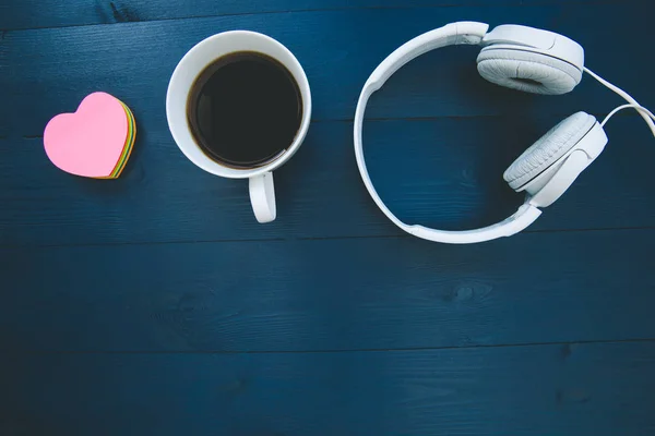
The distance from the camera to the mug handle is 34.7 cm.
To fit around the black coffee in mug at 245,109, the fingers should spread 7.5 cm.
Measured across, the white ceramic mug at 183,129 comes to 8.8 cm.
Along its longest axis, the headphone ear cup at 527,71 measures 6.4 cm.
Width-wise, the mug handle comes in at 1.5 cm.
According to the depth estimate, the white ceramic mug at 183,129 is 35.3 cm from the camera.
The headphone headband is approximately 13.3 cm in width.
